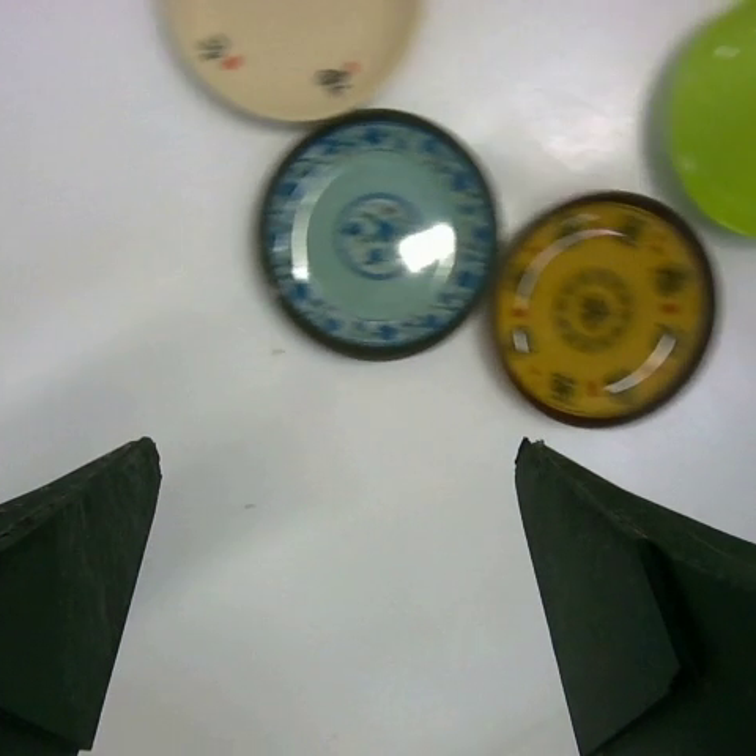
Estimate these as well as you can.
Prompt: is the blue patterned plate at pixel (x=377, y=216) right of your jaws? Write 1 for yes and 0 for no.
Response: 1

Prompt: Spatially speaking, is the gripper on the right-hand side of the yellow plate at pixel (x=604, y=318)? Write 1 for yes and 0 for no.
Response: 0

